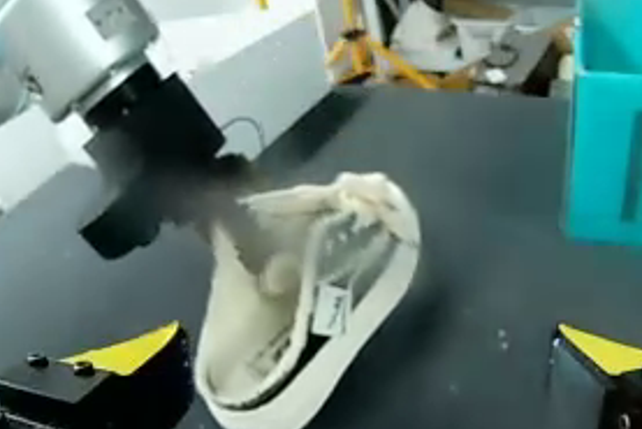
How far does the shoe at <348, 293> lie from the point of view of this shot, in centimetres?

31.9 centimetres

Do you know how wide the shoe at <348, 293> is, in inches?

5.1 inches

